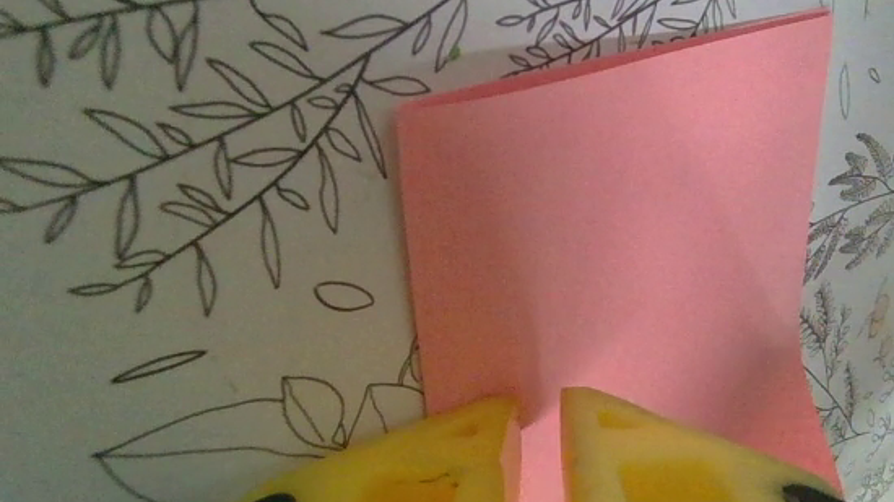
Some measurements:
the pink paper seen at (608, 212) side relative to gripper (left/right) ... Right
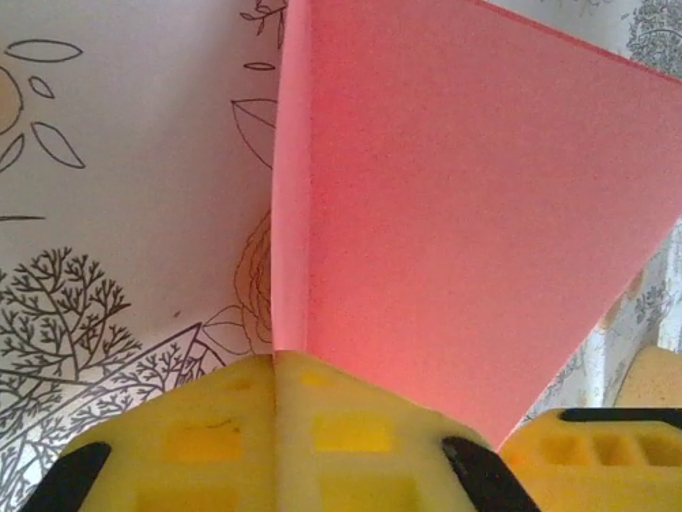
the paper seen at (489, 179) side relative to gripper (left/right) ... Right
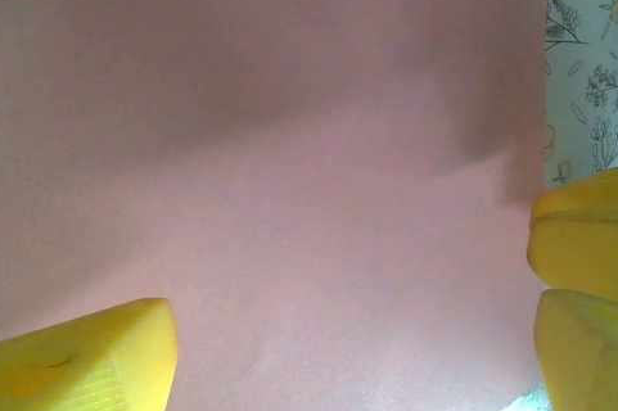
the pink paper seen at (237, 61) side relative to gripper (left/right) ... Left
